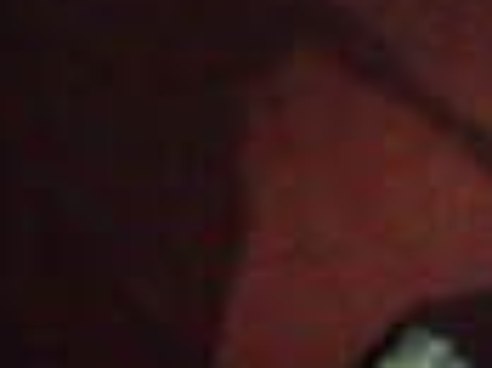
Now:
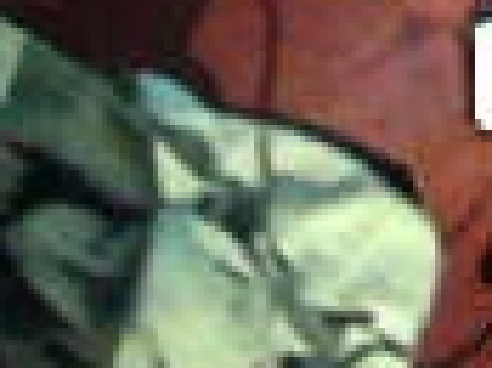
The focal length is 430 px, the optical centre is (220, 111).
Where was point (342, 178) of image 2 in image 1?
out of view
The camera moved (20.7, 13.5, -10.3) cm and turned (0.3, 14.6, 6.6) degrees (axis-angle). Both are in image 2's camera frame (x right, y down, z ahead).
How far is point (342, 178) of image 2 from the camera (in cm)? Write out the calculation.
In image 1: out of view, so can't triangulate
Depth by eye ~ 32.0 cm
